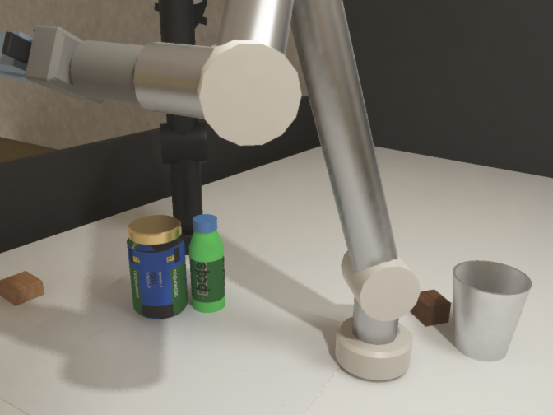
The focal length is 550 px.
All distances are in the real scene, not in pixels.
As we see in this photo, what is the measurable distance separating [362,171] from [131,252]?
12.02 inches

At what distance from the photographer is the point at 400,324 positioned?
612mm

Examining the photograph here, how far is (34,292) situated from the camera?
0.72 m

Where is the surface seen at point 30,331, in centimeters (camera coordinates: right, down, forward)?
(-29.9, 15.1, 65.0)

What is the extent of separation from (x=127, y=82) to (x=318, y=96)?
7.12 inches

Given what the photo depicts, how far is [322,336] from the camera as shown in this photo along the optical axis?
0.65 metres

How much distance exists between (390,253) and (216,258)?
0.743 feet

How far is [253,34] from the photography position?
34.4cm

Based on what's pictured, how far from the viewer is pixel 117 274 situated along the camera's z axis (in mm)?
791

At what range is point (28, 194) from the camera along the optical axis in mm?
926

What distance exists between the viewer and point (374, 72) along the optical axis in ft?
4.68

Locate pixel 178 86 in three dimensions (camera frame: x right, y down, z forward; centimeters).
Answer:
(-6.2, -7.8, 34.7)

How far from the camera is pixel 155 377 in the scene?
0.57 meters

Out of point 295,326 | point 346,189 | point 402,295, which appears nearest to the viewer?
point 346,189

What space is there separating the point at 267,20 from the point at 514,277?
1.415ft

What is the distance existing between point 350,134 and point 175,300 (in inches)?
12.62

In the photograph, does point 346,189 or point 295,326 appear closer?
point 346,189

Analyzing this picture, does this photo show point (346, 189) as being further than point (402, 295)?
No

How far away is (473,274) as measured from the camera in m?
0.64

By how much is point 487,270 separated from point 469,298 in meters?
0.07

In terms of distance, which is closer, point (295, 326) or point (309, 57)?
point (309, 57)

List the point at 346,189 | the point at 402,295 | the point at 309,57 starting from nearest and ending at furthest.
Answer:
the point at 309,57 → the point at 346,189 → the point at 402,295

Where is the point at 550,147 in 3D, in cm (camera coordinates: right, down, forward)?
(58.8, -12.8, 121.3)
